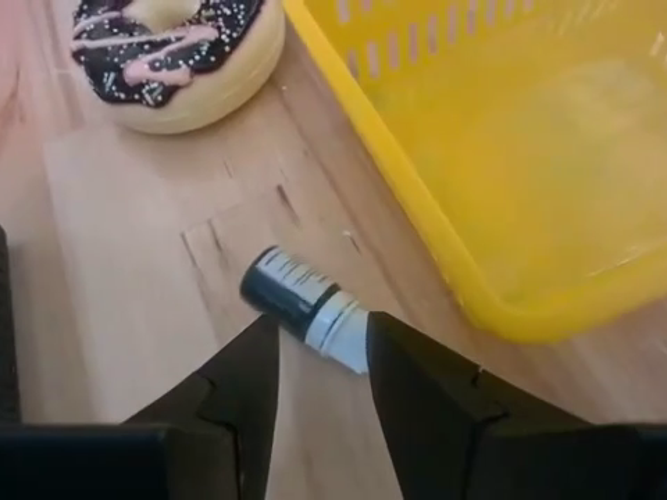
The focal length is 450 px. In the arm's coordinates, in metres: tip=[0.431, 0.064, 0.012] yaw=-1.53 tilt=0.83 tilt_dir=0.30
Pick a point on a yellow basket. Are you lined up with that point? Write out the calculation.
Yellow basket: at (534, 153)
Spot straight below the gripper: (334, 340)
Offset right in the image ≈ 0.062 m
Offset up in the image ≈ 0.058 m
Image right, in the arm's axes = (cos(yaw), sin(yaw)) = (cos(-1.53), sin(-1.53)) = (0.041, -0.999)
Image up, in the arm's axes = (-sin(yaw), cos(yaw)) = (0.999, 0.041)
Move = offset right × image right + offset up × image up = 0.062 × (0.041, -0.999) + 0.058 × (0.999, 0.041) = (0.060, -0.060) m
Target = tip + move = (0.431, 0.064) + (0.060, -0.060) = (0.491, 0.004) m
Length of the move = √(0.060² + (-0.060)²) = 0.085 m
Lined up (within 0.02 m)? 0.085 ≥ 0.02, so no
